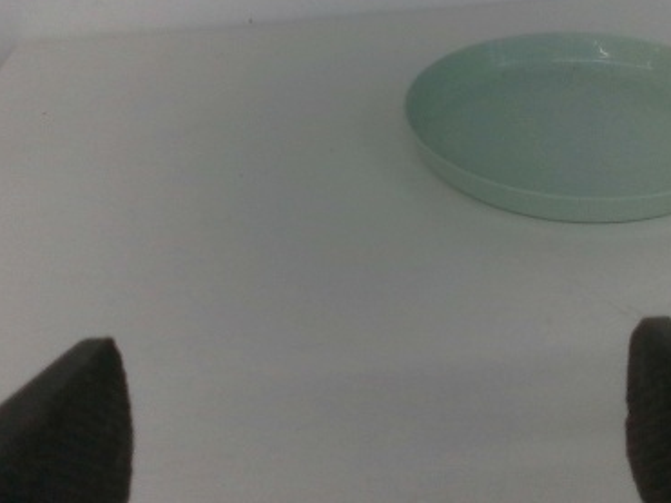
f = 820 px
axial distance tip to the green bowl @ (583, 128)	33.9 cm
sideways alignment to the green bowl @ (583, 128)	12.3 cm to the right
